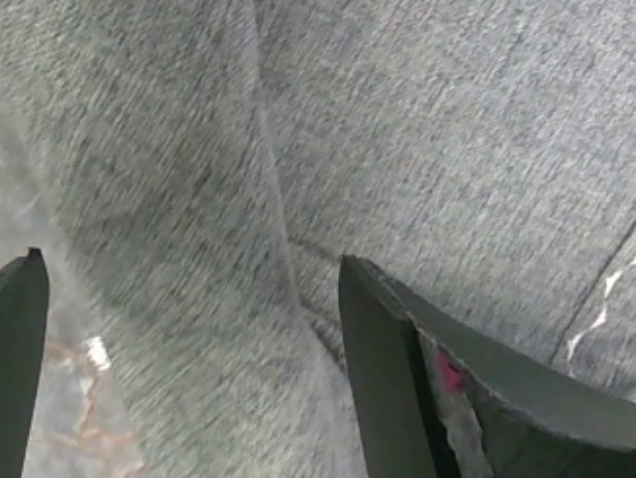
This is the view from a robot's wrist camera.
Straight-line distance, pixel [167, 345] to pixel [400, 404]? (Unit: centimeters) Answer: It's about 6.2 cm.
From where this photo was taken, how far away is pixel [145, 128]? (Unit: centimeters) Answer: Depth: 13.3 cm.
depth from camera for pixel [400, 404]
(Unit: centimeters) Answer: 11.1 cm, roughly.
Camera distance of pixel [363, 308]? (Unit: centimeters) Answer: About 13.2 cm from the camera.
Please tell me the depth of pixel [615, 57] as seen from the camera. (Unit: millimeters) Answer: I'd say 214 mm.
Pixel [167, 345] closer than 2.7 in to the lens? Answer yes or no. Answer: No.
